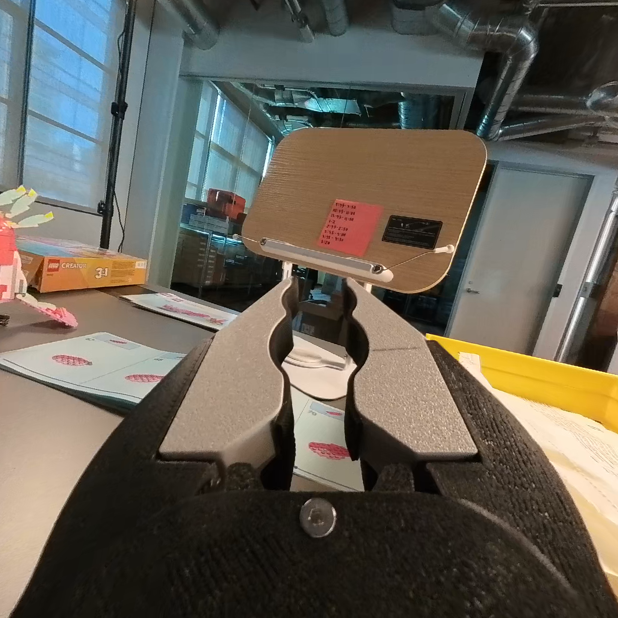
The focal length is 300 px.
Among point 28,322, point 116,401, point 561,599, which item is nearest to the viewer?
point 561,599

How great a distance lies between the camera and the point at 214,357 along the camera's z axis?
0.296 feet

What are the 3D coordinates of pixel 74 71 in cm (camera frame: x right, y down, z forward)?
(-208.9, -212.3, 277.3)

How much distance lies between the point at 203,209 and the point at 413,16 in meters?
2.879

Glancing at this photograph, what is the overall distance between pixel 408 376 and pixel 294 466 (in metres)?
0.192

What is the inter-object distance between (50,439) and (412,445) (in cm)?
25.5

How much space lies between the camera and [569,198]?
3242 millimetres

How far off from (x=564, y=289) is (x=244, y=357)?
4297mm

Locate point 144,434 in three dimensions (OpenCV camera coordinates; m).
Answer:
(-0.037, 0.028, 0.069)

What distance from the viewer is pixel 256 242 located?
0.495 meters

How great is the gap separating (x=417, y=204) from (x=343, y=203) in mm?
107

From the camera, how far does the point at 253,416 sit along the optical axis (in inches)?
2.84

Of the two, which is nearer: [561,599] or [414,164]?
[561,599]

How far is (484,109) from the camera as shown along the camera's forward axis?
2.905 m

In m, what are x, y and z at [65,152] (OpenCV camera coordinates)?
(-2.242, -1.457, 2.883)

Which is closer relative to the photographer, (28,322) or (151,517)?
(151,517)

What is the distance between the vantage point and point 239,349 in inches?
3.65

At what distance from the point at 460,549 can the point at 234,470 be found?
41 mm

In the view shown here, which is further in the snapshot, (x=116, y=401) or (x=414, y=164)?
(x=414, y=164)

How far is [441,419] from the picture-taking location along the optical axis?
0.228ft

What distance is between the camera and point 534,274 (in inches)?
134.53

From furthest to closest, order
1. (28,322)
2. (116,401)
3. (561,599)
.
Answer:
(28,322)
(116,401)
(561,599)

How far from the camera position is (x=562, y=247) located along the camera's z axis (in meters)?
3.302
